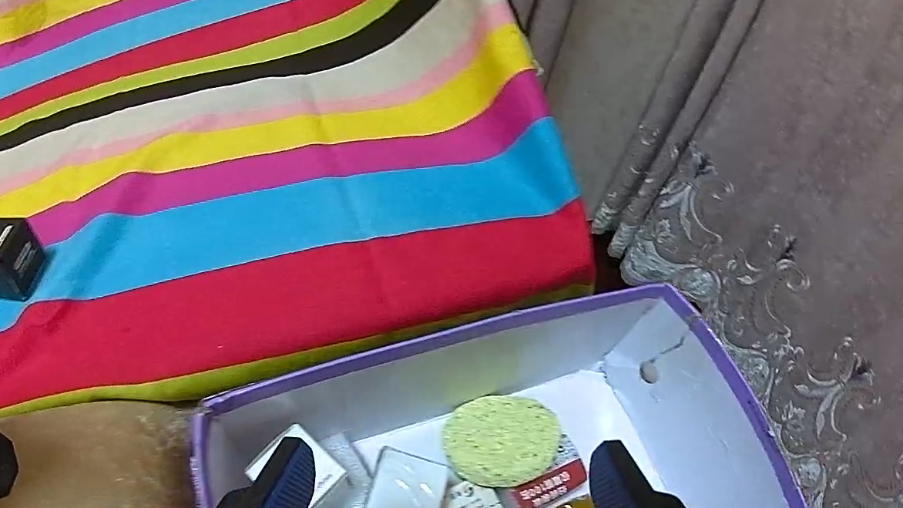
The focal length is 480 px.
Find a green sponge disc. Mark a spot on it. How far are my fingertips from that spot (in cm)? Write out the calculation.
Where the fingertips would meet: pixel (452, 450), depth ≈ 12.9 cm
Green sponge disc: pixel (498, 439), depth ≈ 30.1 cm
Ahead = object depth - fingertip depth = 30.1 - 12.9 = 17.2 cm
Right of the fingertips ≈ 3.1 cm
Down from the fingertips ≈ 4.1 cm
Total distance = √(ahead² + right² + down²) = √(17.2² + 3.1² + 4.1²) = 18.0 cm
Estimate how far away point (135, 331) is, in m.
0.220
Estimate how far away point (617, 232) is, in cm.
107.4
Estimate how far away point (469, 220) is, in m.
0.311
